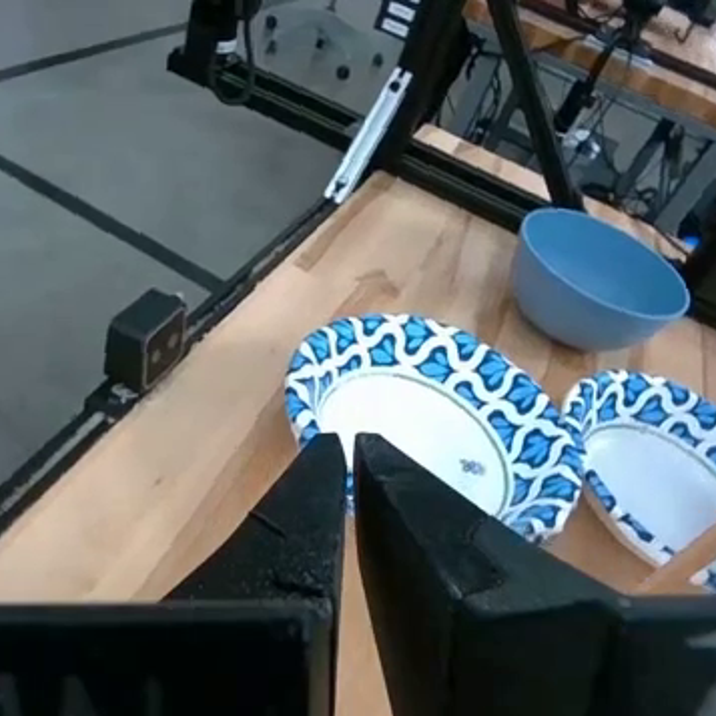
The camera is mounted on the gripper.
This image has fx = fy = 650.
Q1. Of the two, the blue bowl at (x=628, y=287) and the patterned bowl at (x=396, y=378), which is closest to the camera? Tell me briefly.
A1. The patterned bowl sits closer.

Q2. Ignore everything else; how wide is the blue bowl at (x=628, y=287)? Answer in millimeters. Tell me briefly.
A2. About 128 millimeters.

